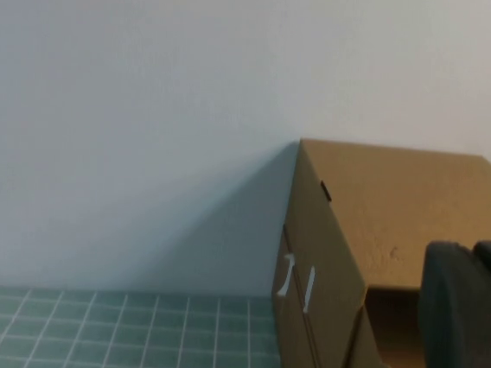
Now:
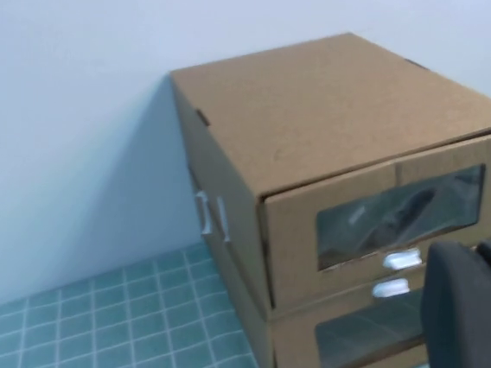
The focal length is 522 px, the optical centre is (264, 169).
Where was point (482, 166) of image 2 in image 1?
out of view
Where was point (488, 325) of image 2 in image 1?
on the gripper
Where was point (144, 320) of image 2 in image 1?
[194, 356]
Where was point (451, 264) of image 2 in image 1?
on the gripper
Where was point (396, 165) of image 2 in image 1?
out of view
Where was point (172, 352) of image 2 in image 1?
out of view
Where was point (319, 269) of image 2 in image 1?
out of view
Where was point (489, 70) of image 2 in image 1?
out of view
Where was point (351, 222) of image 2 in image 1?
hidden
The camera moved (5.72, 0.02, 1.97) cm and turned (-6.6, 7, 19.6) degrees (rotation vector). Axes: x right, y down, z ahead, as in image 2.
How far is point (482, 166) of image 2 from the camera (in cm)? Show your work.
In image 1: out of view, so can't triangulate
Depth ≈ 49.9 cm
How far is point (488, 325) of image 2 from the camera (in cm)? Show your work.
In image 1: it moves with the camera, so can't triangulate
Depth ≈ 8.1 cm
